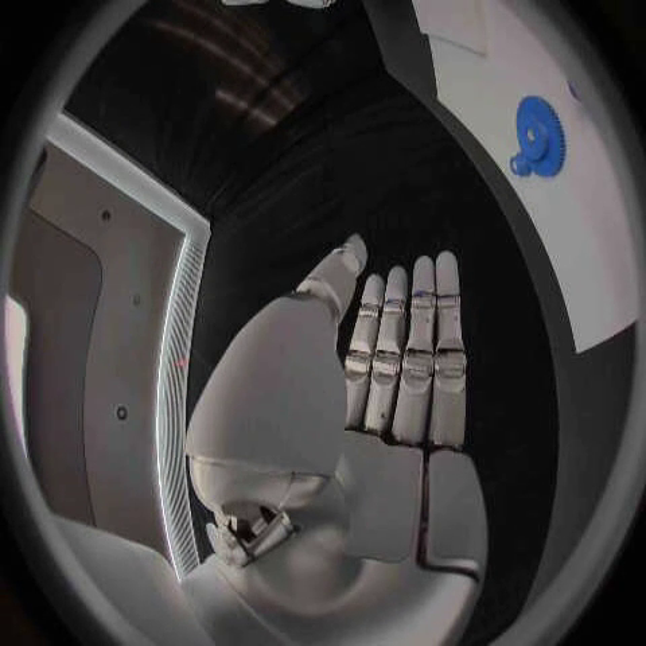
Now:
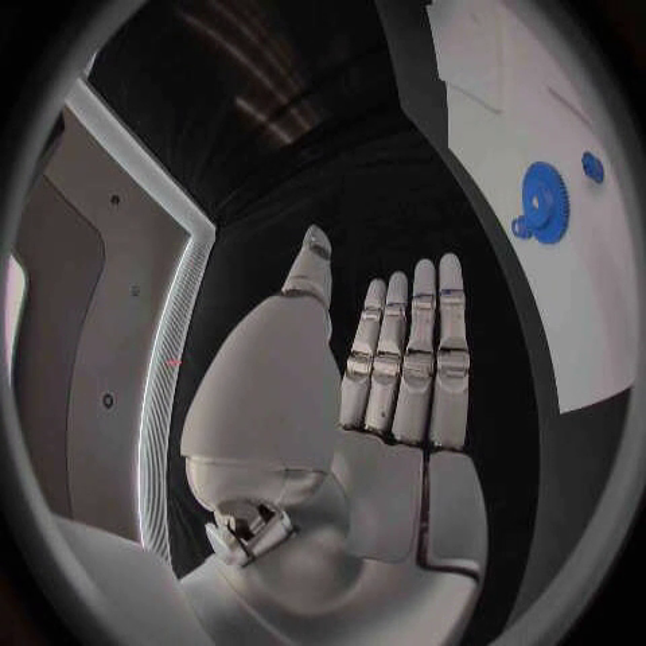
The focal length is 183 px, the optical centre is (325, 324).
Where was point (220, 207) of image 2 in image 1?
[211, 202]
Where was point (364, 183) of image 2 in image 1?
[354, 153]
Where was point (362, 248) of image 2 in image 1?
[359, 218]
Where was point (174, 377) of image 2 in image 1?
[184, 376]
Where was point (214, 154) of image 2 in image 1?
[200, 149]
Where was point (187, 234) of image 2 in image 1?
[182, 234]
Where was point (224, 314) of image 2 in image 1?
[226, 306]
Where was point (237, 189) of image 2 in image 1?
[227, 180]
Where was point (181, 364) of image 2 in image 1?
[189, 362]
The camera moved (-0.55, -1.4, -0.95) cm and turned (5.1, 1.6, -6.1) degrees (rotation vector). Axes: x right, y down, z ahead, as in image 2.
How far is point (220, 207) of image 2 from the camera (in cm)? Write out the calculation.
Match in image 1: (211, 202)
Lens distortion: too large to triangulate
Depth ≈ 145.7 cm
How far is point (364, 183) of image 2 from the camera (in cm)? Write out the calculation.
Match in image 1: (354, 153)
Lens distortion: too large to triangulate
Depth ≈ 88.8 cm
